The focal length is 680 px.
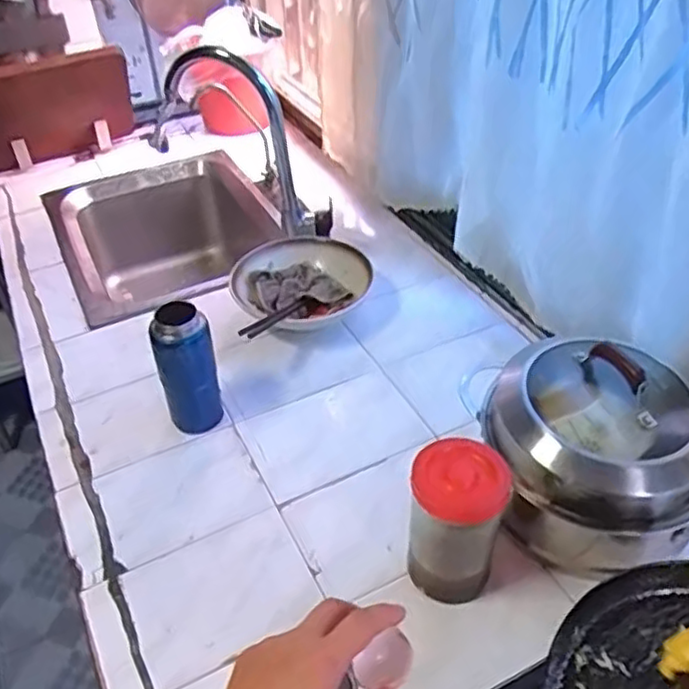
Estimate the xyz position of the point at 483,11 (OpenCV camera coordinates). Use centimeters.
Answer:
(17.0, -40.8, 84.2)

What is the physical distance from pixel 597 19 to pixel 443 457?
1.523 feet

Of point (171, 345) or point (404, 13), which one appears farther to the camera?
point (404, 13)

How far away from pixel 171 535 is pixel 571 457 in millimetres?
441

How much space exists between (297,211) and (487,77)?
1.224 ft

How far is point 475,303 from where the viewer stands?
1051 mm

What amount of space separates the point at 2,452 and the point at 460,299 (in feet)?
4.10

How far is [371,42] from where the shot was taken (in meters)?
1.08

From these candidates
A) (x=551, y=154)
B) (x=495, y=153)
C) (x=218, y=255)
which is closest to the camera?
(x=551, y=154)

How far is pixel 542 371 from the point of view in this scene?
0.74 metres

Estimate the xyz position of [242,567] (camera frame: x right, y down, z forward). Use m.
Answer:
(-0.111, 0.243, 0.737)

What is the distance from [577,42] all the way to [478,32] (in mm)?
174

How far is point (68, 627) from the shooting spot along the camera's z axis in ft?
4.49

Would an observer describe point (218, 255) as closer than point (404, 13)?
No

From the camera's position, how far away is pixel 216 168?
143.5 cm

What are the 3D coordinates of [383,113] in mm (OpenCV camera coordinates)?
(67, -396, 1172)

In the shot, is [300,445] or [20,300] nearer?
[300,445]

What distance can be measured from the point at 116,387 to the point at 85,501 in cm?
18.1

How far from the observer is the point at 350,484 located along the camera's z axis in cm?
80.6

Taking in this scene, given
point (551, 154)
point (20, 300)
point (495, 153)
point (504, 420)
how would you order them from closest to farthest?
1. point (504, 420)
2. point (551, 154)
3. point (495, 153)
4. point (20, 300)

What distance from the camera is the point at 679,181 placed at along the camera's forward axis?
27.21 inches

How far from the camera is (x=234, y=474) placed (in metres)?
0.82

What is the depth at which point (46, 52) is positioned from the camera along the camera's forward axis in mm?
1251
